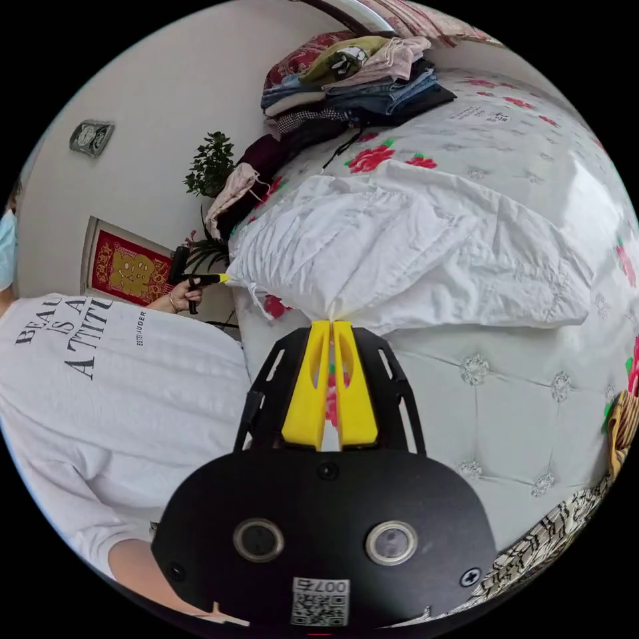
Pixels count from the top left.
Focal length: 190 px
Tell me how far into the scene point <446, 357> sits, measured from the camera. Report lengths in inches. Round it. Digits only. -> 10
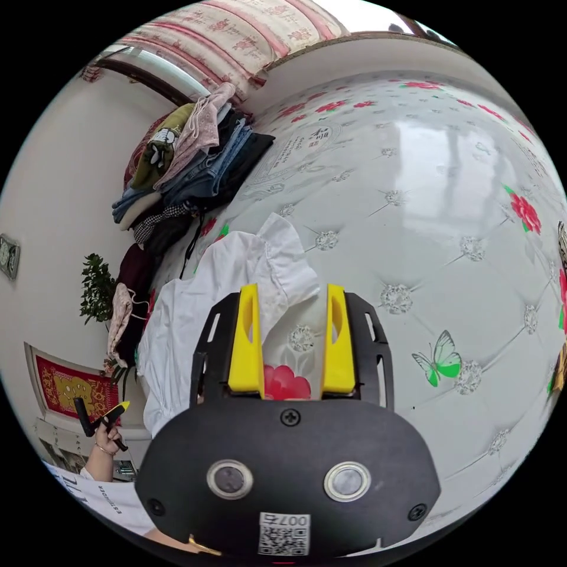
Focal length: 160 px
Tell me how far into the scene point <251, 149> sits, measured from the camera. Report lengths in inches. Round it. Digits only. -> 24
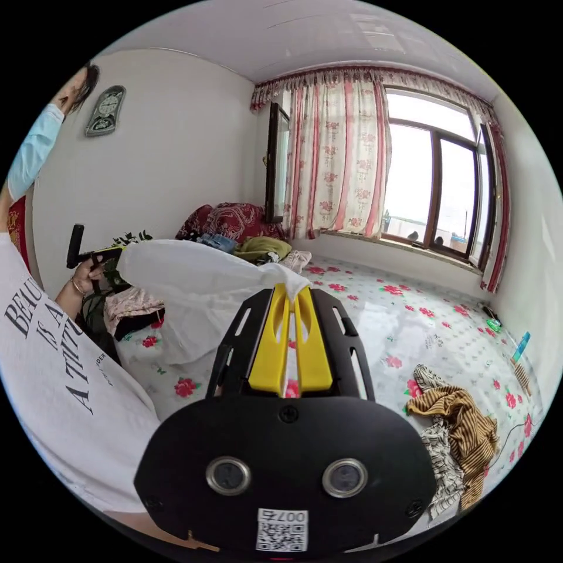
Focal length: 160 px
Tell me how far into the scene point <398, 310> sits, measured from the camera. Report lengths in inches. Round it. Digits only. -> 52
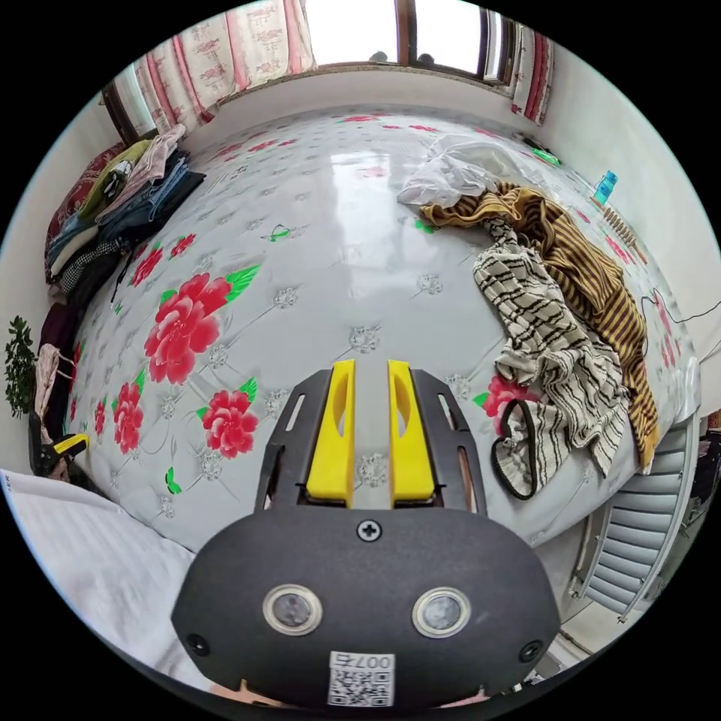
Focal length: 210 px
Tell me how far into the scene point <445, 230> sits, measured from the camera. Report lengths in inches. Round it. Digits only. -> 16
